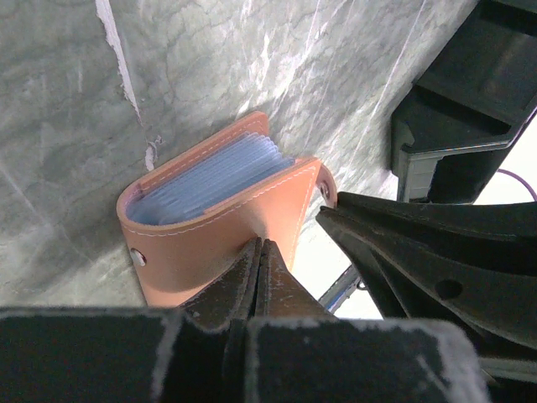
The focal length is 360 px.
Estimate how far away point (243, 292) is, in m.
0.090
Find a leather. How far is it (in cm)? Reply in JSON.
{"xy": [188, 249], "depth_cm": 11.9}
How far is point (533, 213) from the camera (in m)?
0.125
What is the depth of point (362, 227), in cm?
16.3
